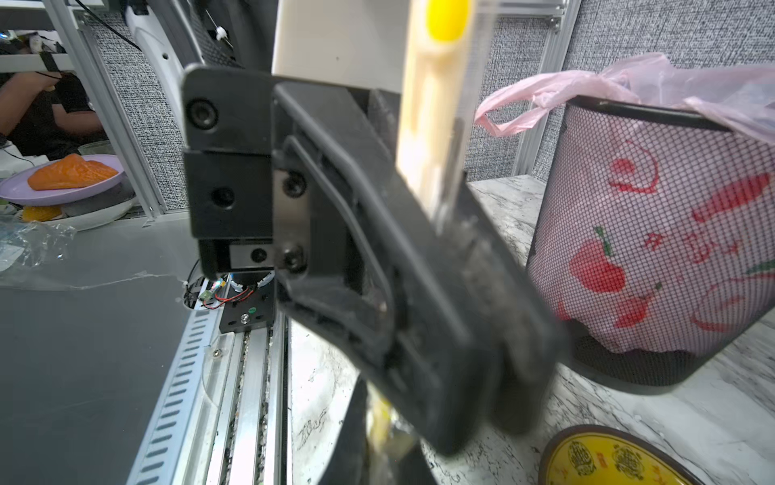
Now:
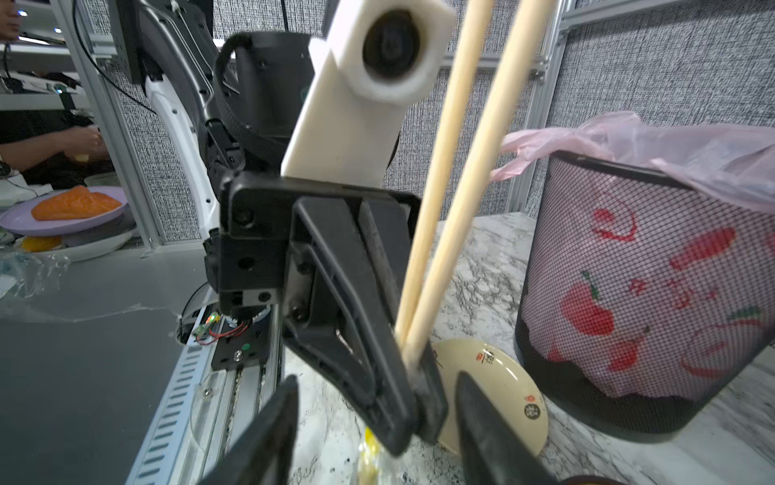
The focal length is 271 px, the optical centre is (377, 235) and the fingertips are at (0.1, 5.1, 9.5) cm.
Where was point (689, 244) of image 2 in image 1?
[716, 193]
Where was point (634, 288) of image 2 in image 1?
[651, 243]
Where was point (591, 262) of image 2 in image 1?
[606, 217]
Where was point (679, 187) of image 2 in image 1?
[714, 129]
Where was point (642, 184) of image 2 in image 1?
[671, 127]
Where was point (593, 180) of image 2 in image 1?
[615, 127]
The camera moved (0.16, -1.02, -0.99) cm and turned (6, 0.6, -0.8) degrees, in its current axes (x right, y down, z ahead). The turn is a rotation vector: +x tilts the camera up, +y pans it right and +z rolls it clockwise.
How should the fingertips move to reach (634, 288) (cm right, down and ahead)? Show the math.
Match in image 1: (651, 243)
Lens distortion: small
Without the rotation = (651, 243) rotated by (-6, -0.6, 0.8) degrees = (647, 275)
Parallax in x = 647 - 634 = 13 px
Pixels from centre = 647 - 377 = 270 px
Depth = (focal length · move right - pixels from centre · move ahead) / parallax = (271 · 0.16 - 270 · (-0.99)) / 13 = (43.36 - (-267.3)) / 13 = 310.66 / 13 = 23.9 cm
Right of the camera ≈ 22.7 cm
Down from the camera ≈ 4.4 cm
From the fingertips = (right, down, depth) - fingertips = (22.7, 4.4, 23.9) - (0.1, 5.1, 9.5) = (22.6, -0.7, 14.4) cm
Would closing now pinch that exact spot? no
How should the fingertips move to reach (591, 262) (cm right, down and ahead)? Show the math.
Match in image 1: (606, 217)
Lens distortion: small, but non-square pixels can throw off triangulation
Depth ≈ 25.9 cm
Right of the camera ≈ 20.5 cm
Down from the camera ≈ 2.4 cm
From the fingertips = (right, down, depth) - fingertips = (20.5, 2.4, 25.9) - (0.1, 5.1, 9.5) = (20.4, -2.7, 16.4) cm
Would closing now pinch that exact spot? no
